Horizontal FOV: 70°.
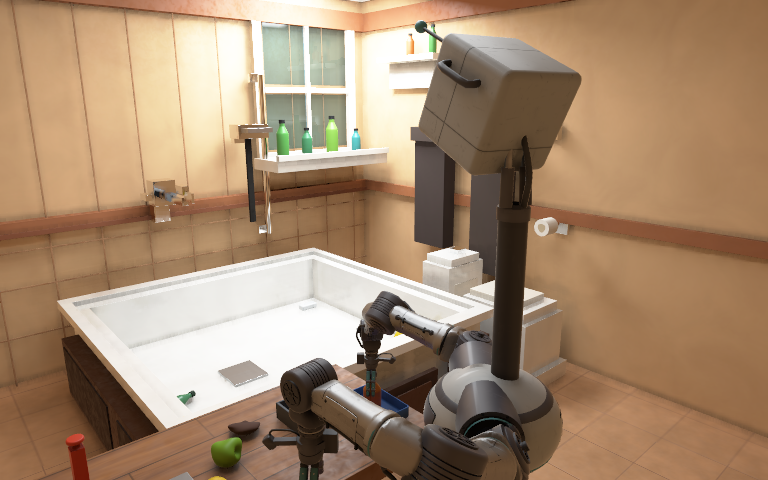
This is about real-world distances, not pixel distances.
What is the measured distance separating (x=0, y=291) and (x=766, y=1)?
4.243 meters

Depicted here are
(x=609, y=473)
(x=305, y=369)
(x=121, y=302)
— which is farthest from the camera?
(x=121, y=302)

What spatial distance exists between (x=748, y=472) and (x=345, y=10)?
13.182ft

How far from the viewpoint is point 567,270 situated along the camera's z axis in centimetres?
347.2

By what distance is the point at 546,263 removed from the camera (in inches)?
140.96

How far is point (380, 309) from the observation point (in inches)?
51.12

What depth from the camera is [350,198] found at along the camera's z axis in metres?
4.805

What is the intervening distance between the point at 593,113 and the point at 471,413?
8.898 feet

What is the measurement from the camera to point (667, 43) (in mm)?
2816

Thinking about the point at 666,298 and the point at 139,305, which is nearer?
the point at 666,298

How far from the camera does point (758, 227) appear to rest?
8.684 feet

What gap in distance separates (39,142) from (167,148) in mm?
741

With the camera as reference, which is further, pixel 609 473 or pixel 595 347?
pixel 595 347

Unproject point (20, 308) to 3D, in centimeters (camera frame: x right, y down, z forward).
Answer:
(-218.4, 41.2, 328.4)

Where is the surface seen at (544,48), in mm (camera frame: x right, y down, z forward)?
(980, -1170, 3339)

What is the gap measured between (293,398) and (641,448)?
2526 millimetres

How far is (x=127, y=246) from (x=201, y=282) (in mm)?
544

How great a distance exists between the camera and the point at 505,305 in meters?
0.960

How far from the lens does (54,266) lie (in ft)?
10.905

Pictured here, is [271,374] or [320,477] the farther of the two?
[271,374]

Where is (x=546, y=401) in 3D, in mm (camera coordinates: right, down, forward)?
(290, 289, 977)

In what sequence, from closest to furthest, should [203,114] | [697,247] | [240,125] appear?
[697,247] → [240,125] → [203,114]

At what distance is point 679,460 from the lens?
2597mm
